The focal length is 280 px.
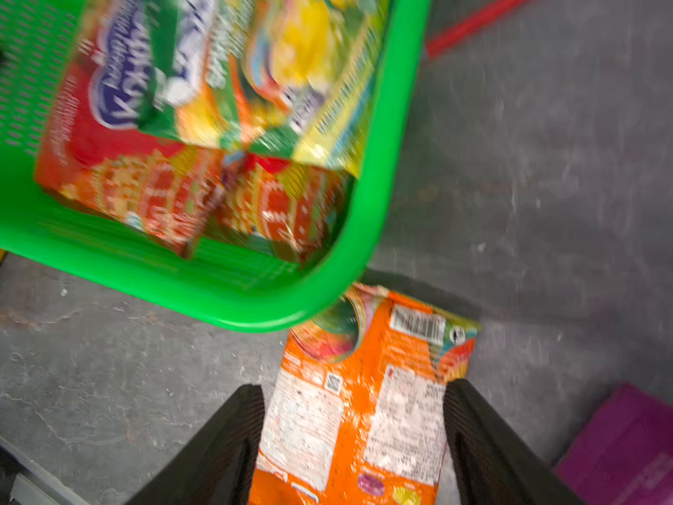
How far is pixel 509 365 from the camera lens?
187mm

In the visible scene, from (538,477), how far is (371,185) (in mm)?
109

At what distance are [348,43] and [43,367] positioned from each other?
0.409m

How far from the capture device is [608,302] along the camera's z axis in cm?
17.4

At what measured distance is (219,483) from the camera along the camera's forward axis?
2.73 inches

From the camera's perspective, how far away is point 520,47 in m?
0.206

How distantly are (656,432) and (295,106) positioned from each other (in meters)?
0.246

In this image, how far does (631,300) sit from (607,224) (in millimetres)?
47

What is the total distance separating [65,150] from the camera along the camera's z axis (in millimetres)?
238

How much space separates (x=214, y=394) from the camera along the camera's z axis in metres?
0.251

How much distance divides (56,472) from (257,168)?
340mm

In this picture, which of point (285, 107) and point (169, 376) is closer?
point (285, 107)

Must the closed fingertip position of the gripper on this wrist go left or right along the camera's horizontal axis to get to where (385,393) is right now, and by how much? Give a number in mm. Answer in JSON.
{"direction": "right", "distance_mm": 27}

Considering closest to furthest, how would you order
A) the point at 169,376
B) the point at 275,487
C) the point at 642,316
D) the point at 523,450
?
1. the point at 523,450
2. the point at 642,316
3. the point at 275,487
4. the point at 169,376

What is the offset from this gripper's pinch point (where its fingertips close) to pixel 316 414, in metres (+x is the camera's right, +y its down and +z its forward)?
(-0.020, 0.057, 0.105)

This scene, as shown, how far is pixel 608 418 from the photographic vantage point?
0.151 m

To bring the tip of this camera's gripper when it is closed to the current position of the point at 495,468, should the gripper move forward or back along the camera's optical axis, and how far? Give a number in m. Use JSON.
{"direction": "back", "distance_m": 0.033}

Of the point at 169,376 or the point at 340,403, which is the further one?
the point at 169,376

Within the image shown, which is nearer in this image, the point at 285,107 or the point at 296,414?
the point at 285,107

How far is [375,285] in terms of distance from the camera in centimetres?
21.9

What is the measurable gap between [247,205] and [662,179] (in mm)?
277

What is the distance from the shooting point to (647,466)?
0.121 m

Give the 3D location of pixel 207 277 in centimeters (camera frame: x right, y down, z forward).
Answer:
(-7.4, 1.3, 17.0)

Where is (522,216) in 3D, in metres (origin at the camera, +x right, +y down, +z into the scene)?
(0.134, -0.025, 0.194)

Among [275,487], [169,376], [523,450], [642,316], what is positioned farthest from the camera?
[169,376]

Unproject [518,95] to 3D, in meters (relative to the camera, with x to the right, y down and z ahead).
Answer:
(0.139, -0.111, 0.203)

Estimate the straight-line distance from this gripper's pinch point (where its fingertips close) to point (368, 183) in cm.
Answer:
8.9
